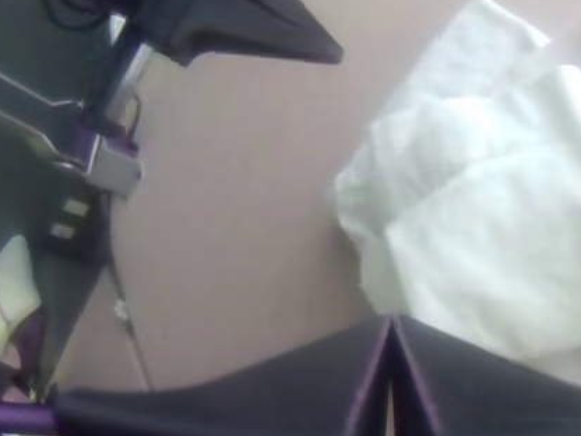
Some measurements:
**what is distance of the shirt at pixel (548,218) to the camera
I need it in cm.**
14cm

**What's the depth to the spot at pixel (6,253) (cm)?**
206cm

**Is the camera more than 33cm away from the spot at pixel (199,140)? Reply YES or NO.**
YES

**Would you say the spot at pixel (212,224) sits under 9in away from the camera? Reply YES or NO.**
NO

